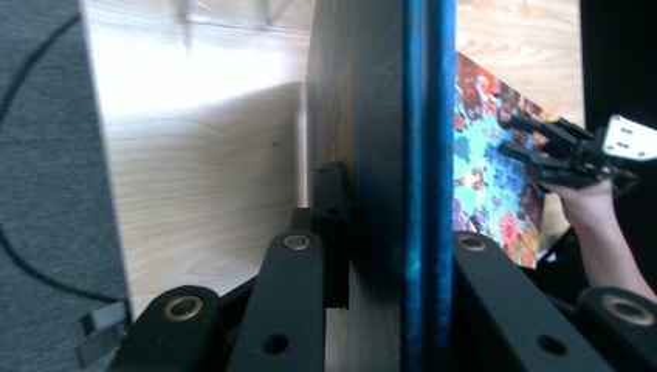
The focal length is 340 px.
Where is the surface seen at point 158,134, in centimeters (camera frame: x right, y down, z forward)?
(-14.0, -4.3, 27.9)

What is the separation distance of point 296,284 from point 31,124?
3.088 ft

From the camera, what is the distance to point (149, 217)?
0.905ft

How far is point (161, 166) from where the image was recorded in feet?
0.921

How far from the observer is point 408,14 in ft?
0.187

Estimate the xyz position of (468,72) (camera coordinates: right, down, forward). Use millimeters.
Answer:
(191, -152, 449)

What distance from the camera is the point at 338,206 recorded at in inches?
3.54

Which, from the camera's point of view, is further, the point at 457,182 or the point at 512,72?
the point at 512,72

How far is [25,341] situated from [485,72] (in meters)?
1.056

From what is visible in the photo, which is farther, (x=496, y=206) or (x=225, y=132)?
(x=496, y=206)

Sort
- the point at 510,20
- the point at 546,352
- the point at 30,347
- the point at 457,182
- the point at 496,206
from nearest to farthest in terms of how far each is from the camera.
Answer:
the point at 546,352 → the point at 457,182 → the point at 496,206 → the point at 510,20 → the point at 30,347

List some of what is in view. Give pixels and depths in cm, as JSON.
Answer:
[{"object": "book", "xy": [419, 155], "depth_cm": 5.8}]

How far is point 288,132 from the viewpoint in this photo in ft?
1.109

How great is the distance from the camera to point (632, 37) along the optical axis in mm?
968

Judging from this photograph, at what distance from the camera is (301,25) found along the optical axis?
34.4 cm

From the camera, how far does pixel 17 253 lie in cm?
72.6

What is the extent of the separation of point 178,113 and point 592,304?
0.298 m

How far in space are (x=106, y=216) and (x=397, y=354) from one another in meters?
0.925
